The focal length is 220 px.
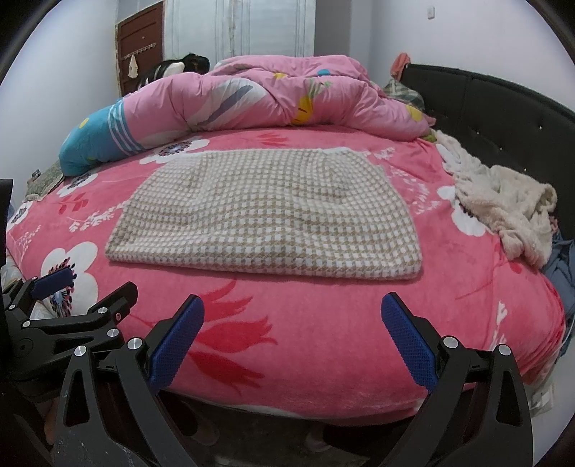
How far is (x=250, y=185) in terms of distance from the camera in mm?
311

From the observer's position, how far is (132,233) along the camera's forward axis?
0.908 ft

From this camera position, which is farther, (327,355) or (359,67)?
(359,67)

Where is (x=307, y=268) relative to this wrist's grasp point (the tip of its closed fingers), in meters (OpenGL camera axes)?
(0.018, 0.000, -0.120)

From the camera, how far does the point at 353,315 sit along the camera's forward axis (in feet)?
0.720

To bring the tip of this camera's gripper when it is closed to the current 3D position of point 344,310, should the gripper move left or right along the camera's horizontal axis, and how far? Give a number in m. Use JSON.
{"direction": "right", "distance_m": 0.056}

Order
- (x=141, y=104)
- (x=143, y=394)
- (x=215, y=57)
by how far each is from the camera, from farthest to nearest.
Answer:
1. (x=215, y=57)
2. (x=141, y=104)
3. (x=143, y=394)

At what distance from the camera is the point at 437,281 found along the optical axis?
0.792 ft

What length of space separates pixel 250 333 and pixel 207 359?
0.053 metres

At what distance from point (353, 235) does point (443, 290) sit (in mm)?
145

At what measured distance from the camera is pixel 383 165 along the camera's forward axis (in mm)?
504

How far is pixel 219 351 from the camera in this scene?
191mm

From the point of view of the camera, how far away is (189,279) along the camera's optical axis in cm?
25.0

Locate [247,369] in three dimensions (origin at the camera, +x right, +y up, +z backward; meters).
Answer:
(-0.042, -0.126, -0.181)

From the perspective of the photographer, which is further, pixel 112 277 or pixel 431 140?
pixel 431 140

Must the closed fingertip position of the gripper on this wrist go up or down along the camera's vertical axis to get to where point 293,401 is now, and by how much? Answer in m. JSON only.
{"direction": "down", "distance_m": 0.115}

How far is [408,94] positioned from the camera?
0.903 m

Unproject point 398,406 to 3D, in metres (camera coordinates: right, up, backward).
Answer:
(0.104, -0.165, -0.148)

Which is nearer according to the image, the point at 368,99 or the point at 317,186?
the point at 317,186

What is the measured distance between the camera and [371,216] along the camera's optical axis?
29.4 cm

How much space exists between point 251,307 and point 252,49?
2344 mm

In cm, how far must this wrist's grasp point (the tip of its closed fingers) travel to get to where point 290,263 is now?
12.1

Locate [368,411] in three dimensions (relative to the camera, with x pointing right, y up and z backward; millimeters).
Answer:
(74, -166, -152)

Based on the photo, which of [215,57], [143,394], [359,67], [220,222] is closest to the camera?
[143,394]

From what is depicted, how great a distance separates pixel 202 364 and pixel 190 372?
0.059ft

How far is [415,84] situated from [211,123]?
1.191m

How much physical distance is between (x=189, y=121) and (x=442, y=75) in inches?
45.89
